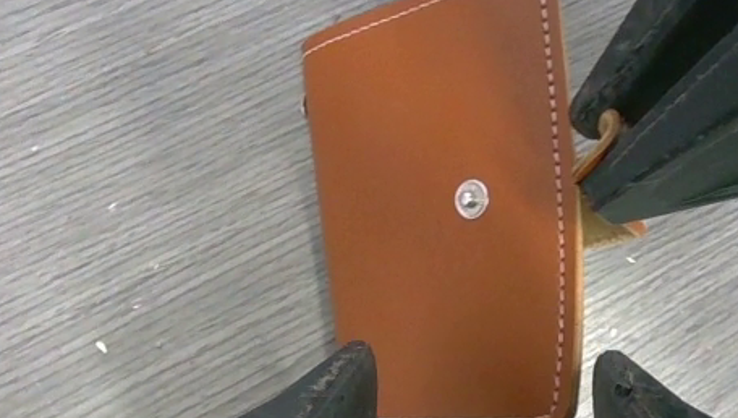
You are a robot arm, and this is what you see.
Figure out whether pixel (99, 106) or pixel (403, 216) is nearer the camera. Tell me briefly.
Pixel (403, 216) and pixel (99, 106) differ in depth, and the closer of them is pixel (403, 216).
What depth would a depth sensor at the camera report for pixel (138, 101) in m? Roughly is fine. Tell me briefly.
Pixel (138, 101) appears at a camera distance of 0.20 m.
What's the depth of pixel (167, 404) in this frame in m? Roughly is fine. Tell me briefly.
Seen from the camera, pixel (167, 404) lies at a depth of 0.19 m.
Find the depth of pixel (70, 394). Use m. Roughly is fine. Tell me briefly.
The camera is separated from pixel (70, 394) by 0.19 m.
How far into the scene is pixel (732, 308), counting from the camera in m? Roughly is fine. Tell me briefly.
From where the picture was taken, pixel (732, 308) is about 0.21 m away.
